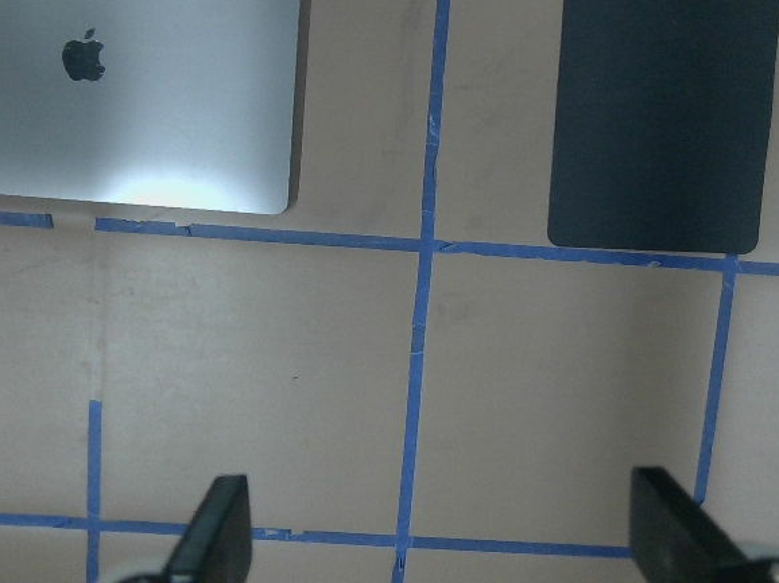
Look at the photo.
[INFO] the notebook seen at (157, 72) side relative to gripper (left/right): left
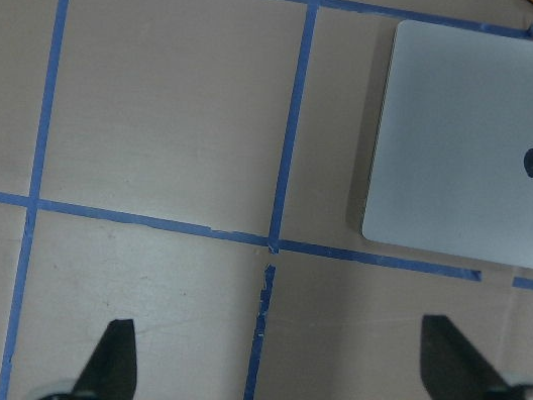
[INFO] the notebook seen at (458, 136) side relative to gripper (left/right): right
